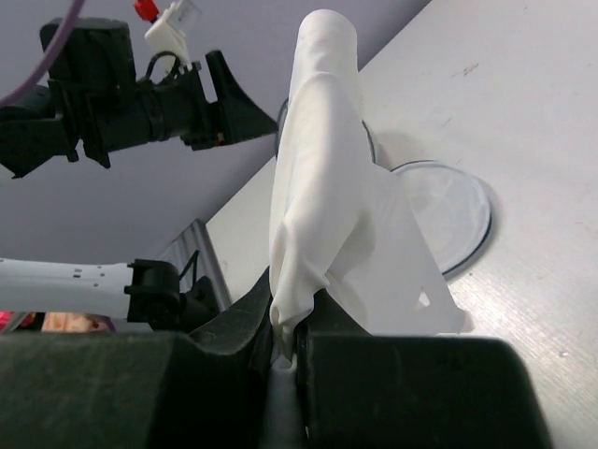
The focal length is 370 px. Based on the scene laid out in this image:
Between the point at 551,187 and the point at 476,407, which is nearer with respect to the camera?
the point at 476,407

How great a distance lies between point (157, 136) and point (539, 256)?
1.336 feet

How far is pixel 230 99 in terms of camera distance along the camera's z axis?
1.337ft

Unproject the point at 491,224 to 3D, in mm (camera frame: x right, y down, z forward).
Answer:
(205, 1, 404)

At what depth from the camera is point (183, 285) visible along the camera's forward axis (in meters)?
0.706

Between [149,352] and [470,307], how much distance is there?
38.8 cm

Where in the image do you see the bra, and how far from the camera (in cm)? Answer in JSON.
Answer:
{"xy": [322, 167], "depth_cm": 10.4}

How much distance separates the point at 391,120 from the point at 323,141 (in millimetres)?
541

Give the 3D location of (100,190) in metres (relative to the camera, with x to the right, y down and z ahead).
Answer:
(-0.404, -0.063, 0.716)

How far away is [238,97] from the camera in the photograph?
1.357 ft

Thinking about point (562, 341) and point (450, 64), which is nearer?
point (562, 341)

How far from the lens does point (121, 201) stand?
0.743 metres

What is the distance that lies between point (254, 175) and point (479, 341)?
30.35 inches

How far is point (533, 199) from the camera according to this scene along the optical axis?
1.281 ft

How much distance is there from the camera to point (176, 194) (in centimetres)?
78.2

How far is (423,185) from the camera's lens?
1.526 ft

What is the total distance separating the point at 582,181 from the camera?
0.371 metres
